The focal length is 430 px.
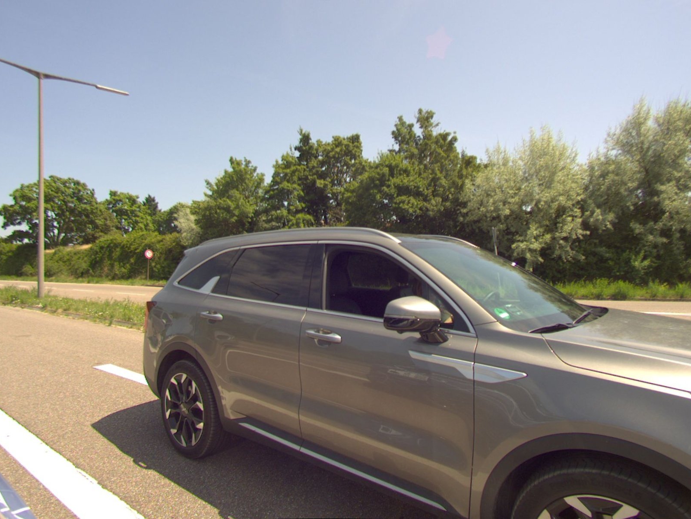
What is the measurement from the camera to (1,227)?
54.5 metres

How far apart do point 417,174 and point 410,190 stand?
410cm

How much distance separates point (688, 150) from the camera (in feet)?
67.7

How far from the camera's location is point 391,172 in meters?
23.2

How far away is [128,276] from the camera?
37.9 metres

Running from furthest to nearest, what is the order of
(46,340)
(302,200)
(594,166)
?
(302,200) > (594,166) > (46,340)

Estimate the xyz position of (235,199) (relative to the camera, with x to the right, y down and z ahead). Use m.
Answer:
(-7.24, -3.87, 28.13)

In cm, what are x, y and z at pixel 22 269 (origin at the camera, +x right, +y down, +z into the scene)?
(-4341, 135, 5610)

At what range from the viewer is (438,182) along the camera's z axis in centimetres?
2405

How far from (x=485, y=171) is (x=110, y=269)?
35612mm

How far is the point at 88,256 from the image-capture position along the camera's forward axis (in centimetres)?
4534

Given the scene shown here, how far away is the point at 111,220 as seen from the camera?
232 feet

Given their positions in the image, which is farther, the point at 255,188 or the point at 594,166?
the point at 255,188

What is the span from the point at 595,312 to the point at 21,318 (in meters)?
15.0

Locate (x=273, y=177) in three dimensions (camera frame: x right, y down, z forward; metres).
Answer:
(-5.09, -5.66, 30.27)

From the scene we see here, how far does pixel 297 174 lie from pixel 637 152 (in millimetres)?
19368

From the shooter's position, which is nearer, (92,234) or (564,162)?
(564,162)

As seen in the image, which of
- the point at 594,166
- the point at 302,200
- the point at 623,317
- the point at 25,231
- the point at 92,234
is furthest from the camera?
the point at 92,234

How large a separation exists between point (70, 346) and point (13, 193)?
59239 millimetres

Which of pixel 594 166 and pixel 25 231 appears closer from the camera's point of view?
pixel 594 166

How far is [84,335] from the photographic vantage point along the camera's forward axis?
9180 mm

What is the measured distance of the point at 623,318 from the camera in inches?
98.7

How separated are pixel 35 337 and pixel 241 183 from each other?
22.0m
